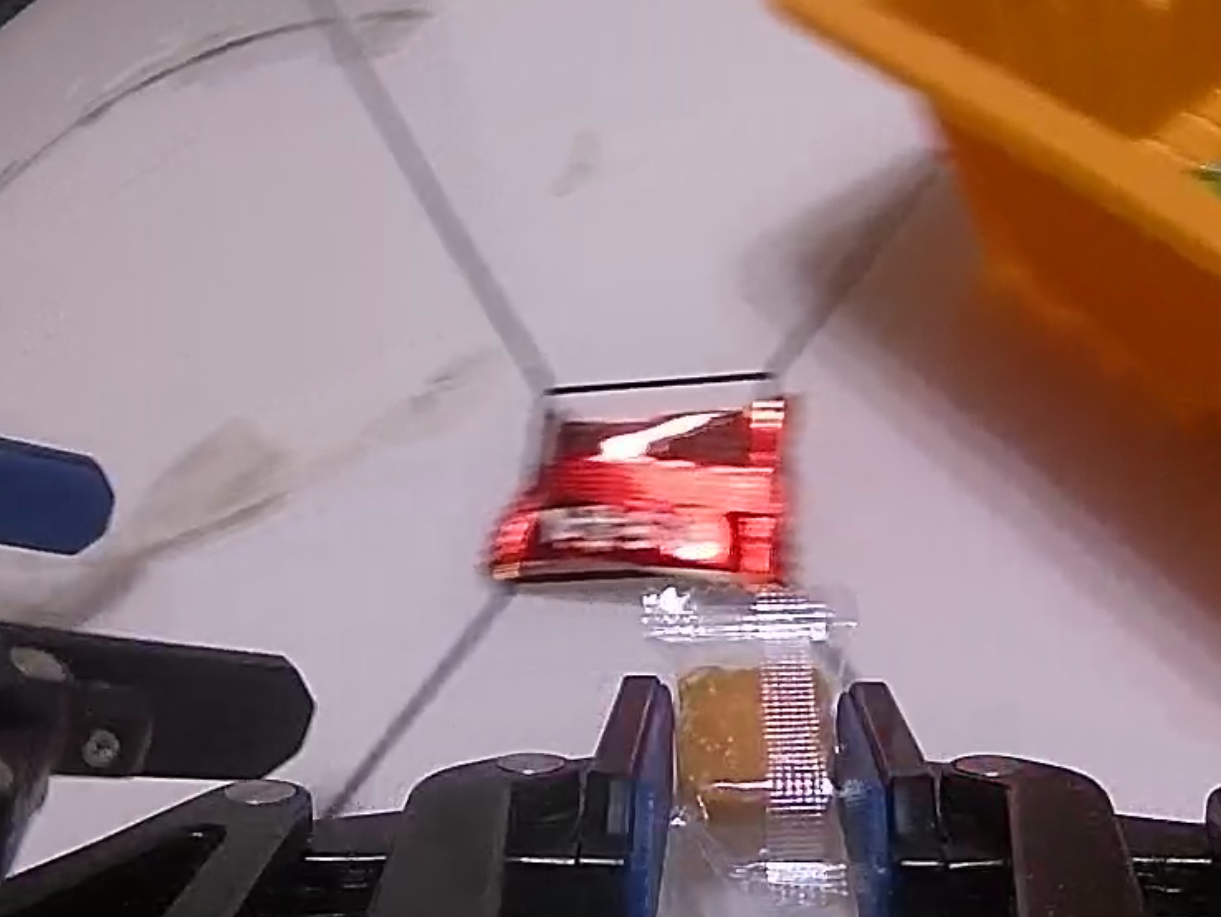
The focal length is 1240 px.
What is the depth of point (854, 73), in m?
0.303
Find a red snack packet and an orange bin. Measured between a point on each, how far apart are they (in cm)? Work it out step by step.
Red snack packet: pixel (677, 492), depth ≈ 20.5 cm
Orange bin: pixel (1119, 14), depth ≈ 24.9 cm
Difference across the image ≈ 13.5 cm
Depth difference = 24.9 - 20.5 = 4.4 cm
Straight-line distance = √(difference across the image² + depth difference²) = √(13.5² + 4.4²) = 14.2 cm
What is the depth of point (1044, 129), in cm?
17.0
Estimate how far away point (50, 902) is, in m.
0.070
